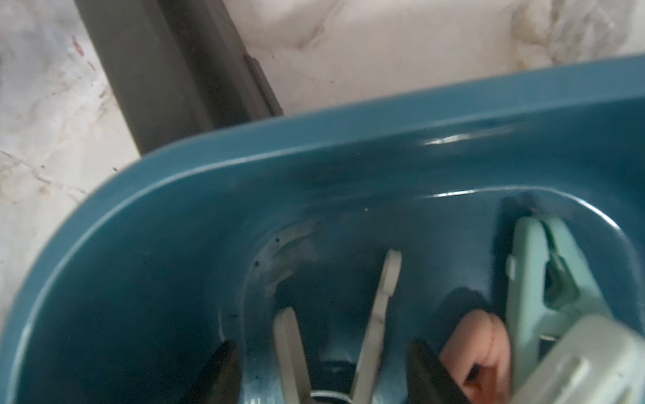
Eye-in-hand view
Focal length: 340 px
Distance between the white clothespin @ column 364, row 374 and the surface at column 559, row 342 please 5.3 centimetres
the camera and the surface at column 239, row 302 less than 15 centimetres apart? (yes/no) Yes
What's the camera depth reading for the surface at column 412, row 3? 10.8 centimetres
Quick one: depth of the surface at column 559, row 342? 9.3 centimetres
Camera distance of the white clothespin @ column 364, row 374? 10.5 centimetres
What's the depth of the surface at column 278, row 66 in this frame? 11.7 centimetres
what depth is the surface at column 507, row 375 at 10.1 centimetres
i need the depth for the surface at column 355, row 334 11.3 centimetres
